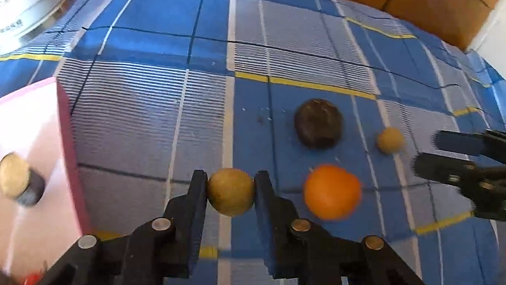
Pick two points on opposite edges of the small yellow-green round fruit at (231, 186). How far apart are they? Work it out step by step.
Real size ≈ 2.3 cm
Edge pixels: (231, 167), (231, 217)
Size in pixels = 217 − 167 = 50 px
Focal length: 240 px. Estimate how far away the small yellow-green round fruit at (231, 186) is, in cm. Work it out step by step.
Distance from the camera = focal length × real size ÷ size in pixels = 240 × 2.3 ÷ 50 = 11.0 cm
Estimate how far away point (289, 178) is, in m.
0.177
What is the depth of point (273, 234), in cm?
7.2
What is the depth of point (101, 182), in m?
0.150
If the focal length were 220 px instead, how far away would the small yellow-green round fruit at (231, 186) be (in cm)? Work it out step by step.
Distance from the camera = focal length × real size ÷ size in pixels = 220 × 2.3 ÷ 50 = 10.1 cm
